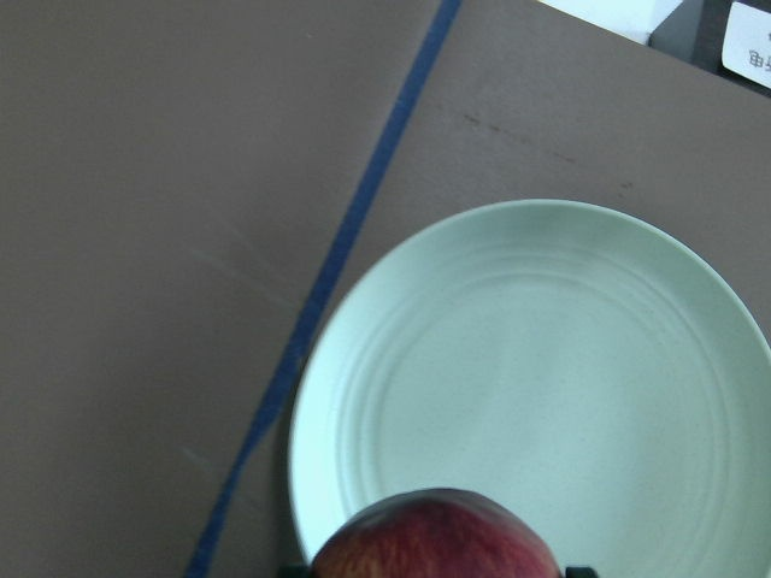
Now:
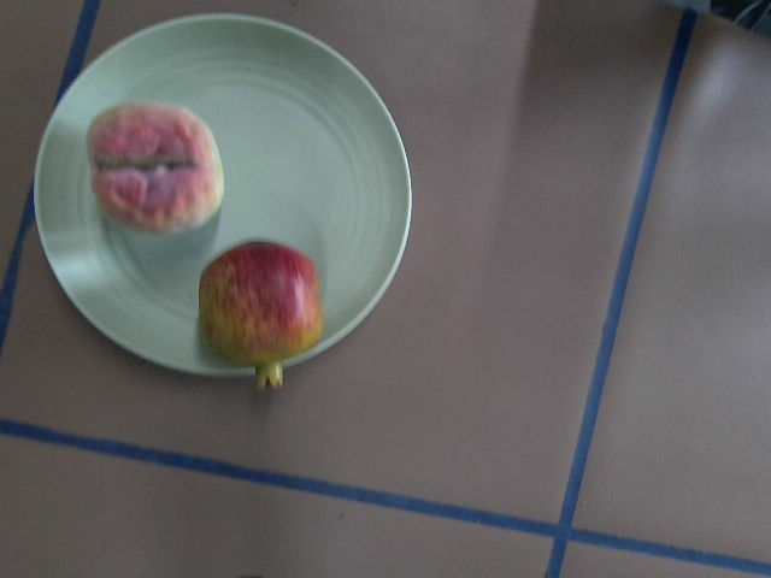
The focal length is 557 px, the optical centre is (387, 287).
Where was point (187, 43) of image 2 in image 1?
[511, 239]
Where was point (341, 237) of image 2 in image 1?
[672, 518]
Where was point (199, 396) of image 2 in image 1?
out of view
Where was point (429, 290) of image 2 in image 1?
out of view
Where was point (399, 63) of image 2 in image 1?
[752, 282]
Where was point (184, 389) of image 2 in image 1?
out of view
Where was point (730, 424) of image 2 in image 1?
out of view
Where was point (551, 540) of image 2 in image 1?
out of view
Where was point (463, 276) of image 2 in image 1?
out of view
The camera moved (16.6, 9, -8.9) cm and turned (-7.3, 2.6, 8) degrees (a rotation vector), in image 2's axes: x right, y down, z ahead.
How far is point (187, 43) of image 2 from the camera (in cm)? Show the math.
Same point in image 1: (511, 239)
Lens distortion: small
With the camera's turn undone = (511, 239) rotated by (7.3, -2.6, -8) degrees = (474, 152)
Shift in x = 474 - 187 = 287 px
Pixels from centre = 474 - 387 = 87 px
Depth = (focal length * move right - pixels from centre * move ahead) / shift = (557 * 16.6 - 87 * (-8.9)) / 287 = (9246.2 - (-774.3)) / 287 = 10020.5 / 287 = 34.9 cm
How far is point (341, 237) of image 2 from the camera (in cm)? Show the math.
Same point in image 1: (672, 518)
Lens distortion: small
With the camera's turn undone = (672, 518) rotated by (7.3, -2.6, -8) degrees = (653, 398)
Shift in x = 653 - 341 = 312 px
Pixels from centre = 653 - 387 = 266 px
Depth = (focal length * move right - pixels from centre * move ahead) / shift = (557 * 16.6 - 266 * (-8.9)) / 312 = (9246.2 - (-2367.4)) / 312 = 11613.6 / 312 = 37.2 cm
